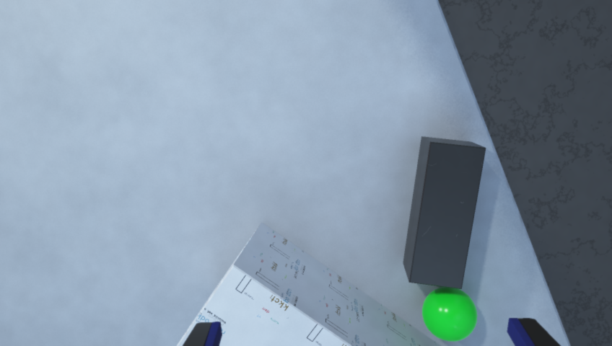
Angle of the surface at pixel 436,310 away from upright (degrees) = 40
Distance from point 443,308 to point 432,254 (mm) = 44
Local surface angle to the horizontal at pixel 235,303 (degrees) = 0
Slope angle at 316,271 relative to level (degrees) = 90
